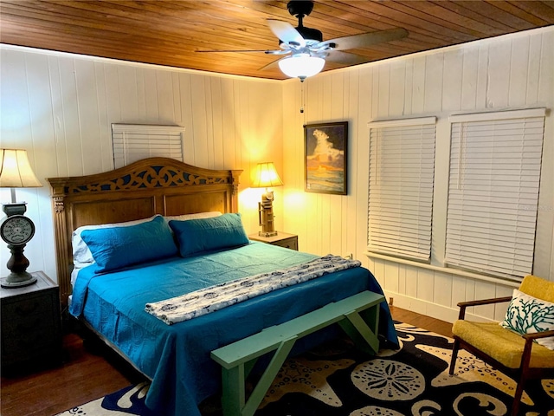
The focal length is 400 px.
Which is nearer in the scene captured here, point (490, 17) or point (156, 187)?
point (490, 17)

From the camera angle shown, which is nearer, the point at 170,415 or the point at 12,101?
the point at 170,415

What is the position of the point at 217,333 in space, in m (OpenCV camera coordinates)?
(-0.34, 0.72, 2.32)

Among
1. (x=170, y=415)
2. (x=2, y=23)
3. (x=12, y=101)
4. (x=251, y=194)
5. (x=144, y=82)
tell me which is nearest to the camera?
(x=170, y=415)

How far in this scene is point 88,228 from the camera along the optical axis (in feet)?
11.4

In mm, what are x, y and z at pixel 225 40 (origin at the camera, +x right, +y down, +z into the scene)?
(-398, -1296, 3113)

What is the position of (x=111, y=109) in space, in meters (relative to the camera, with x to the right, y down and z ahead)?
(-1.53, -0.91, 3.71)

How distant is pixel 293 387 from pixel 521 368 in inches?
54.4

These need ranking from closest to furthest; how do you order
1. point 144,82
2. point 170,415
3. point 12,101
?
point 170,415 < point 12,101 < point 144,82

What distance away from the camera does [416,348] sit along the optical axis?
3.22 metres

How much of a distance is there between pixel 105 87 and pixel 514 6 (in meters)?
3.26

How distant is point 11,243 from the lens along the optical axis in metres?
2.98

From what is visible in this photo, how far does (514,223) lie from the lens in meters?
3.27

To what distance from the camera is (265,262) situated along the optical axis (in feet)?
11.4

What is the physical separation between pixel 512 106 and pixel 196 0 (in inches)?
99.8

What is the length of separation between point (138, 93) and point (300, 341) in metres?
2.74

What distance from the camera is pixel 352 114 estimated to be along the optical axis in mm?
4336

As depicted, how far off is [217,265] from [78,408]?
138 centimetres

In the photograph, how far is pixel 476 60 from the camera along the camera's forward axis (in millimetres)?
3367

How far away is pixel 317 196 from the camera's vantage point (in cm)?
481

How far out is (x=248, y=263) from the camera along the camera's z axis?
3.45 meters

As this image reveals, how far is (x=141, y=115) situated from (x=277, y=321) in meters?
2.46

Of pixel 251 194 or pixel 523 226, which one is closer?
pixel 523 226
